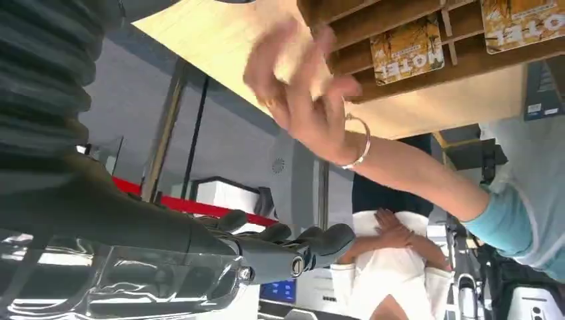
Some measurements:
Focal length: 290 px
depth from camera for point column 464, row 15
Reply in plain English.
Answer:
Measured from the camera, point column 464, row 15 is 224 mm away.
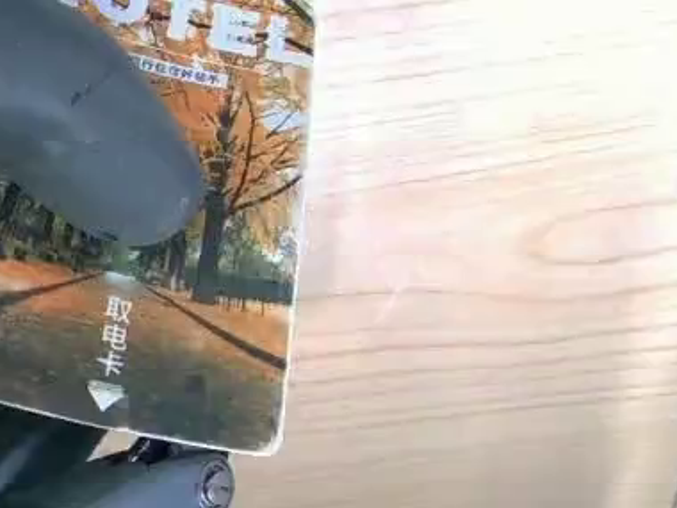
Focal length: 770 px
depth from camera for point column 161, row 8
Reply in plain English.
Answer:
Measured from the camera, point column 161, row 8 is 151 mm away.
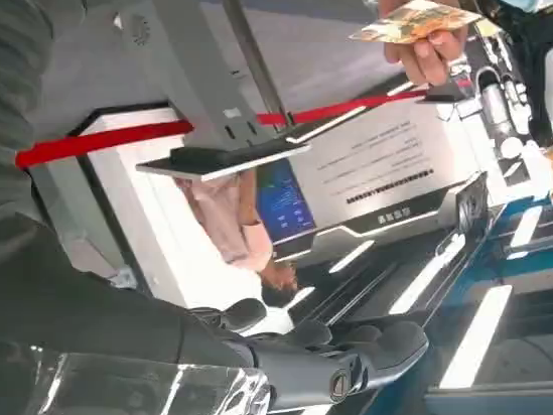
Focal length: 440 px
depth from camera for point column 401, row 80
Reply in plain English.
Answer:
Measured from the camera, point column 401, row 80 is 7485 mm away.
